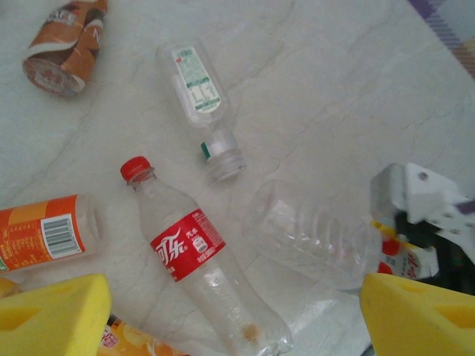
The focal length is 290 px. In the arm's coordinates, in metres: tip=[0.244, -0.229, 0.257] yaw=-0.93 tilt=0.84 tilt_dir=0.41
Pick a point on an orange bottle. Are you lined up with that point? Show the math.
Orange bottle: pixel (44, 238)
Spot straight below the gripper: (182, 289)
Error right in the picture ≈ -0.117 m
Error up in the picture ≈ 0.039 m
Picture right, in the arm's axes = (cos(yaw), sin(yaw)) = (cos(-0.93), sin(-0.93)) = (0.598, -0.802)
Picture up, in the arm's axes = (-sin(yaw), cos(yaw)) = (0.802, 0.598)
Move = error right × picture right + error up × picture up = -0.117 × (0.598, -0.802) + 0.039 × (0.802, 0.598) = (-0.039, 0.117) m
Target = tip + move = (0.244, -0.229) + (-0.039, 0.117) = (0.205, -0.112) m
Distance to move = √((-0.039)² + 0.117²) = 0.123 m
Lined up (within 0.02 m)? 0.123 ≥ 0.02, so no
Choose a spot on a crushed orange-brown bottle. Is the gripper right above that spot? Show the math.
Crushed orange-brown bottle: pixel (63, 44)
Spot straight below the gripper: (182, 289)
Error right in the picture ≈ -0.136 m
Error up in the picture ≈ 0.235 m
Picture right, in the arm's axes = (cos(yaw), sin(yaw)) = (cos(-0.93), sin(-0.93)) = (0.598, -0.802)
Picture up, in the arm's axes = (-sin(yaw), cos(yaw)) = (0.802, 0.598)
Move = error right × picture right + error up × picture up = -0.136 × (0.598, -0.802) + 0.235 × (0.802, 0.598) = (0.107, 0.250) m
Target = tip + move = (0.244, -0.229) + (0.107, 0.250) = (0.351, 0.021) m
Distance to move = √(0.107² + 0.250²) = 0.272 m
Lined up (within 0.02 m)? 0.272 ≥ 0.02, so no
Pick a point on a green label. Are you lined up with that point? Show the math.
Green label: pixel (197, 96)
Spot straight below the gripper: (182, 289)
Error right in the picture ≈ 0.004 m
Error up in the picture ≈ 0.196 m
Picture right, in the arm's axes = (cos(yaw), sin(yaw)) = (cos(-0.93), sin(-0.93)) = (0.598, -0.802)
Picture up, in the arm's axes = (-sin(yaw), cos(yaw)) = (0.802, 0.598)
Move = error right × picture right + error up × picture up = 0.004 × (0.598, -0.802) + 0.196 × (0.802, 0.598) = (0.160, 0.114) m
Target = tip + move = (0.244, -0.229) + (0.160, 0.114) = (0.404, -0.115) m
Distance to move = √(0.160² + 0.114²) = 0.196 m
Lined up (within 0.02 m)? 0.196 ≥ 0.02, so no
